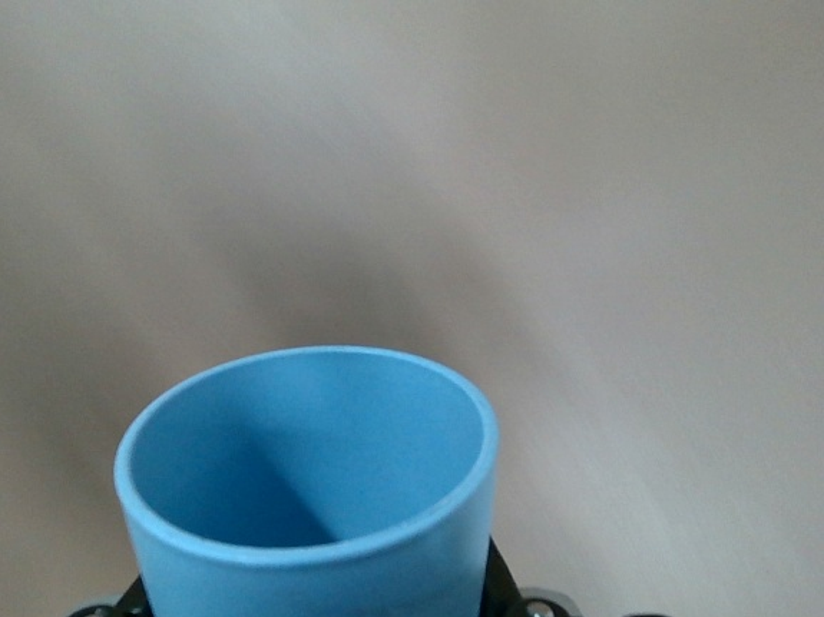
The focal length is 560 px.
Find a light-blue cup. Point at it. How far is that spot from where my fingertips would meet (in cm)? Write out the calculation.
Where the fingertips would meet: at (332, 547), depth ≈ 16.4 cm
Light-blue cup: at (305, 487), depth ≈ 15.3 cm
Forward = object depth − fingertip depth = 15.3 − 16.4 = -1.1 cm
Right of the fingertips ≈ -0.7 cm
Down from the fingertips ≈ -2.1 cm
Distance = √(forward² + right² + down²) = √((-1.1)² + (-0.7)² + (-2.1)²) = 2.5 cm
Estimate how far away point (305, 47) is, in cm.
27.5
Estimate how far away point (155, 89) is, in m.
0.292
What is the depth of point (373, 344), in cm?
26.9
